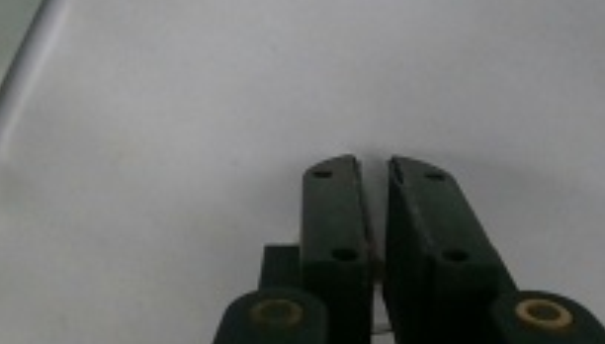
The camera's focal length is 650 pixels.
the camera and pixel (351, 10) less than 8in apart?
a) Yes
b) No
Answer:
a
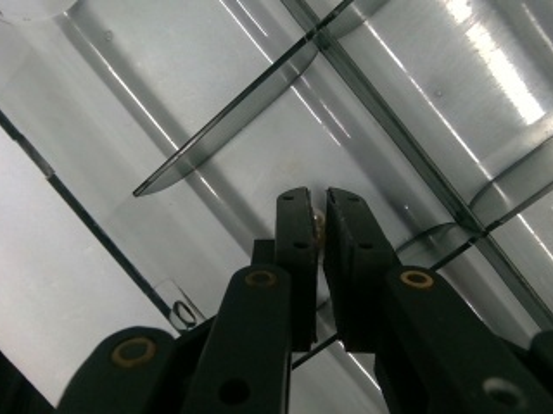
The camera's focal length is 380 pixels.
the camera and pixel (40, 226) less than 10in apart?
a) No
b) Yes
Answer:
b
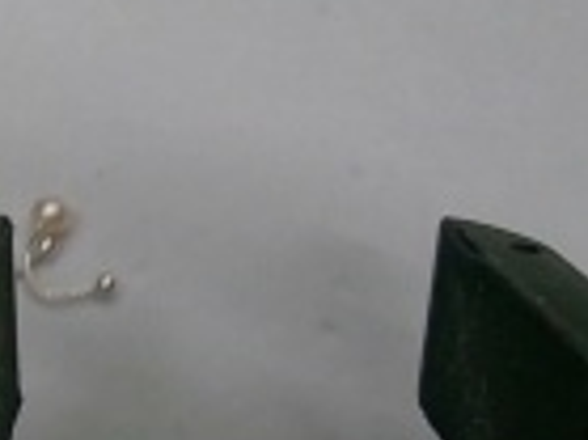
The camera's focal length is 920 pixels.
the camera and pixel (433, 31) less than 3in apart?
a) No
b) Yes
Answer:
a
